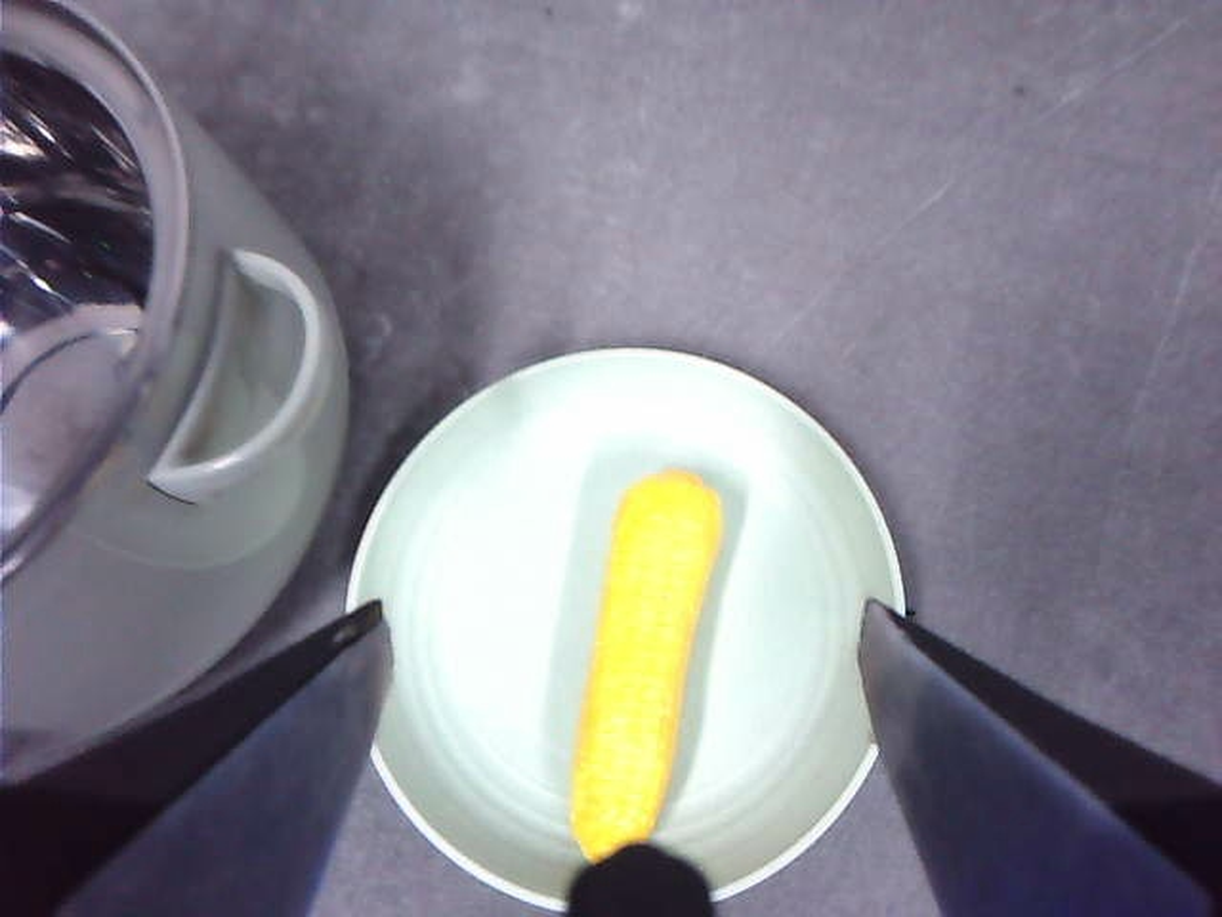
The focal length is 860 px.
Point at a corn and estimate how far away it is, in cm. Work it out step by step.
Position in the image: (669, 520)
Edges: (598, 857), (680, 471)
Size in pixels = √((680 - 598)² + (857 - 471)²) = 395 px
Real size ≈ 13.2 cm
Depth = focal length × real size / size in pixels = 860 × 13.2 / 395 = 28.7 cm
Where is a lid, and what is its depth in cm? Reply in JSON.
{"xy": [90, 277], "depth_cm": 36.5}
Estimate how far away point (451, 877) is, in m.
0.311
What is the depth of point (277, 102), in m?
0.427
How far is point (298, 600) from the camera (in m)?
0.347
